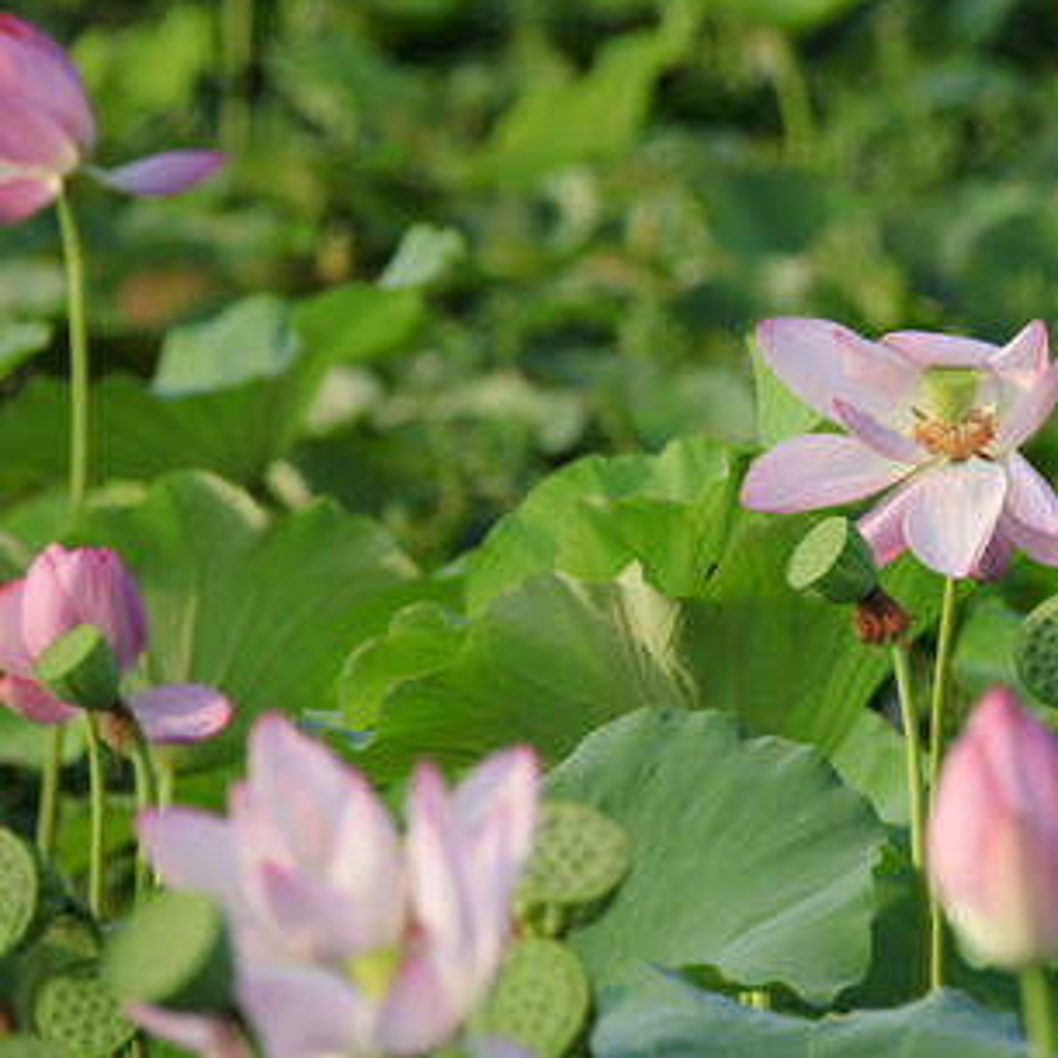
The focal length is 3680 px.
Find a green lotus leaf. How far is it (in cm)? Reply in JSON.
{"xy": [726, 855], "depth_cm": 216.9}
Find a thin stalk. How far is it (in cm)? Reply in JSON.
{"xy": [938, 751], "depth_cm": 223.3}
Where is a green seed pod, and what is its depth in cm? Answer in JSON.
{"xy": [574, 865], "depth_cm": 172.2}
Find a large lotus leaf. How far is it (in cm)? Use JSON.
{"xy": [633, 660], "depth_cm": 233.9}
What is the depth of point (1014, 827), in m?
1.511
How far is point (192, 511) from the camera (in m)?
2.810
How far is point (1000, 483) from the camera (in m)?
2.083
